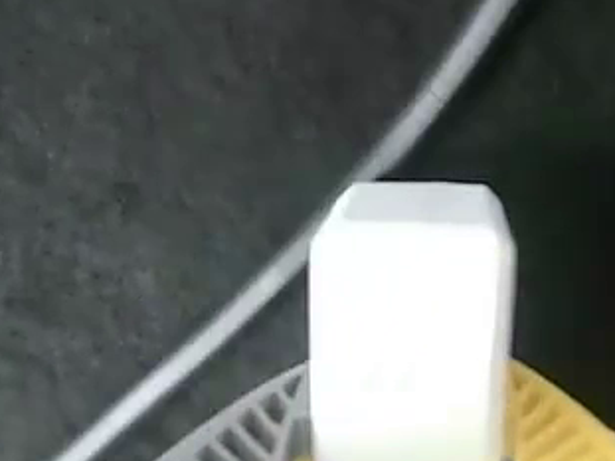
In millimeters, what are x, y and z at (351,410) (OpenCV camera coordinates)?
(5, 21, 103)

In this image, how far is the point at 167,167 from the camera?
0.465ft

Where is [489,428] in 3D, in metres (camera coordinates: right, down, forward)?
(0.020, 0.022, 0.100)

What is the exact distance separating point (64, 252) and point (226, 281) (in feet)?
0.10

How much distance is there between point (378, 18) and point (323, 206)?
28 mm

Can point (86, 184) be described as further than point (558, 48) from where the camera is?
Yes

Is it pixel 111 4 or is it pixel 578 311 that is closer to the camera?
pixel 578 311

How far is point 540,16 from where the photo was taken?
0.378 ft

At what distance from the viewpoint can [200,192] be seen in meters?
0.14

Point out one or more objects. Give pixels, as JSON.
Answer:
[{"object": "white socket block", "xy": [410, 297]}]

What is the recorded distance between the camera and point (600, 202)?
11.6 cm

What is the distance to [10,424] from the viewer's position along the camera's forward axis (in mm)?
164

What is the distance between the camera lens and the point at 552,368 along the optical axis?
0.402 ft

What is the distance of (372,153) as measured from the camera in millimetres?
128

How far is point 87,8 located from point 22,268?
0.147 feet

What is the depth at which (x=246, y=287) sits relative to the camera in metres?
0.14

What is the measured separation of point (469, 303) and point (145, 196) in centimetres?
6.5
